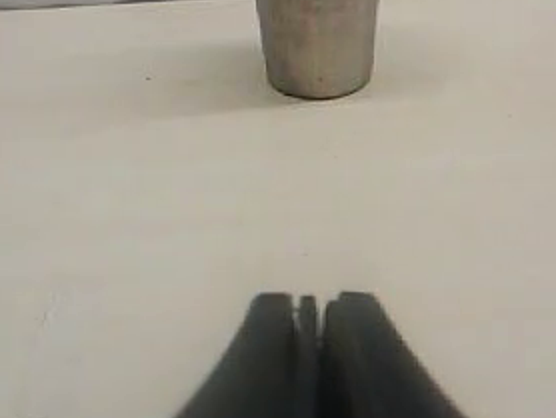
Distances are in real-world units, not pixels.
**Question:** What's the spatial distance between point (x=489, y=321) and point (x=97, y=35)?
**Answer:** 353 mm

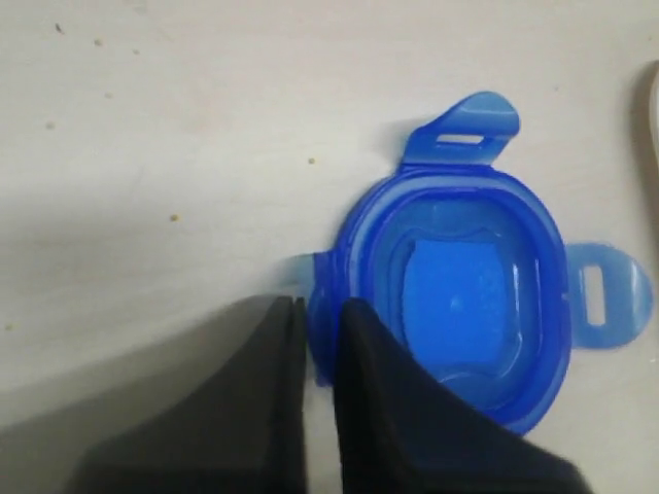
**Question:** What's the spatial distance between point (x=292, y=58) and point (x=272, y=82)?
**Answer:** 10 mm

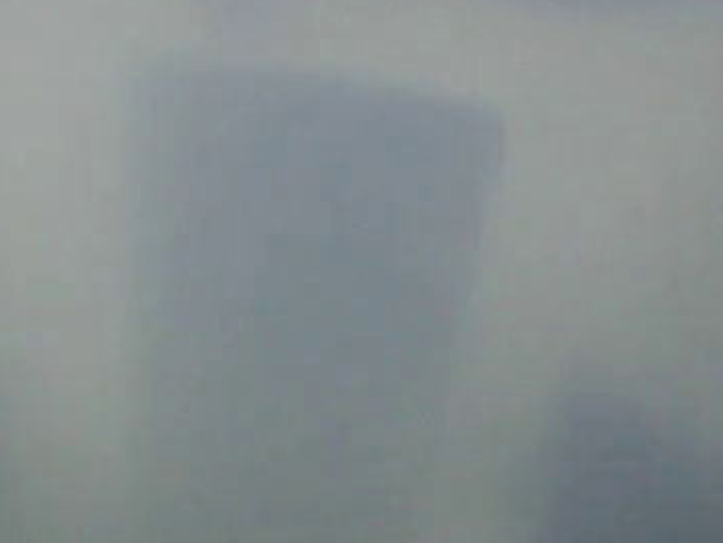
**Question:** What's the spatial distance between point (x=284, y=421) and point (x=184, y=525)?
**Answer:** 6 mm

